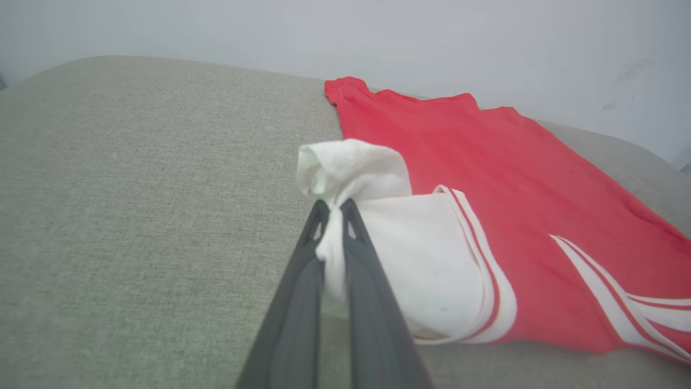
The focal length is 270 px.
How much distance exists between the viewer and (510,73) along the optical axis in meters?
0.577

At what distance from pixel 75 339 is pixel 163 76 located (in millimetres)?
293

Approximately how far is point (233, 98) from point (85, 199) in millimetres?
171

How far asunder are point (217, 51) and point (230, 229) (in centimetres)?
48.2

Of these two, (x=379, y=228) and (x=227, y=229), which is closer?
(x=379, y=228)

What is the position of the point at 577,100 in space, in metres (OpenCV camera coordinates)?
(0.579, -0.208, 0.630)

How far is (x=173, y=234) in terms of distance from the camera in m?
0.158

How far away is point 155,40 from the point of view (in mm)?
491

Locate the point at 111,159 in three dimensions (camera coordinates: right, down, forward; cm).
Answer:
(-17.3, -1.9, 19.1)

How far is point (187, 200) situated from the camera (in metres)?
0.177

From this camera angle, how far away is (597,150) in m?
0.382

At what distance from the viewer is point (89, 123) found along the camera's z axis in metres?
0.219

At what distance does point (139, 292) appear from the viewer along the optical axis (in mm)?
134

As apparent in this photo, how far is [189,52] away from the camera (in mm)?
508

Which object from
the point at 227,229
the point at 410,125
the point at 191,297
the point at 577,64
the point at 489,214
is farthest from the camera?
the point at 577,64

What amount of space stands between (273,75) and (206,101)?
0.428ft

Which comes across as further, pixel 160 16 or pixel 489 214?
pixel 160 16

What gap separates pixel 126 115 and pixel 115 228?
133 millimetres

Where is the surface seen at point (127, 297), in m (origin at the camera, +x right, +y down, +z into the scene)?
(-0.111, 0.058, 0.131)

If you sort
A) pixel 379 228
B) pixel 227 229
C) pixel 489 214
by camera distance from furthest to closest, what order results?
pixel 489 214 → pixel 227 229 → pixel 379 228

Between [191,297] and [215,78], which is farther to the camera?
[215,78]

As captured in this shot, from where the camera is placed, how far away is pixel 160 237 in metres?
0.156

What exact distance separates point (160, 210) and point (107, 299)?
0.057m
